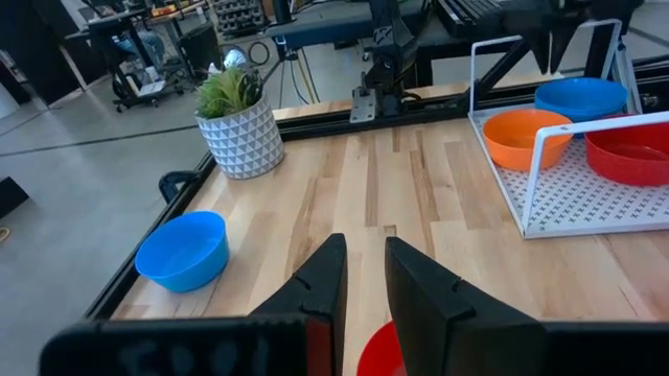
(1) Which would the camera see as farther away: pixel column 328, row 221 or pixel column 69, row 88? Answer in a sentence.
Solution: It's pixel column 69, row 88.
(2) How far back from the lens is pixel column 105, row 130 (feet)? Tell me briefly.
Solution: Maybe 12.5 ft.
(3) does pixel column 558, row 39 exceed 3.6 ft in distance from the camera
Reply YES or NO.
Solution: NO.
(4) hey which is further back, pixel column 72, row 123 or pixel column 283, row 93
Tell me briefly.
Solution: Farther: pixel column 72, row 123
(5) Measure pixel column 105, row 130 to pixel column 72, row 123, straight line. (Unit: feet) Tell me briefly.
Solution: Somewhere around 2.9 ft.
(6) So how far away from us is pixel column 396, row 142 in this picture (feet)? Answer in a sentence.
Solution: I'd say 2.0 ft.
(7) From pixel column 69, row 88, how far is pixel column 328, row 221 (feet)? Tell me briefly.
Solution: approx 18.5 ft
